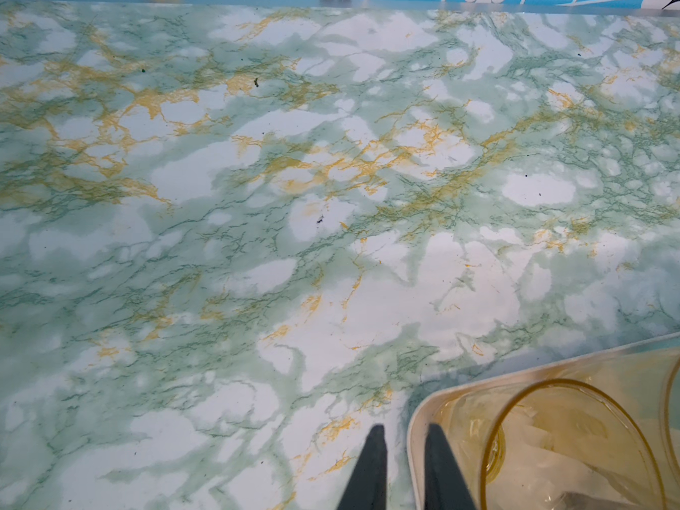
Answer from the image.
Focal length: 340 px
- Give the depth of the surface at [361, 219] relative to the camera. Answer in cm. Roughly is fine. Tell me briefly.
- The camera is separated from the surface at [361, 219] by 32 centimeters.
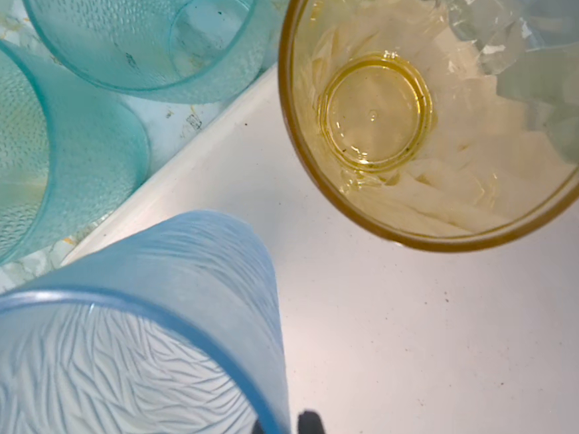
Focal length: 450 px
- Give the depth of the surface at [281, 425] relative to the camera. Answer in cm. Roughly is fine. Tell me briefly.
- The camera is separated from the surface at [281, 425] by 9 centimeters.
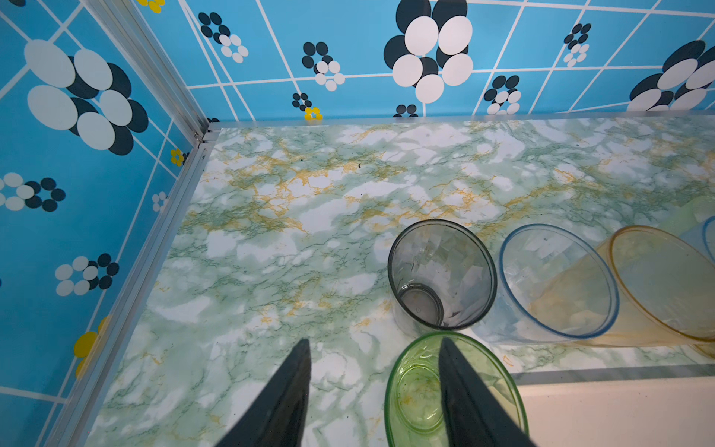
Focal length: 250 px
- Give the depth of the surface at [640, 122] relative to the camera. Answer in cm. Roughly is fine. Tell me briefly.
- The camera is separated from the surface at [640, 122] by 49 centimeters.
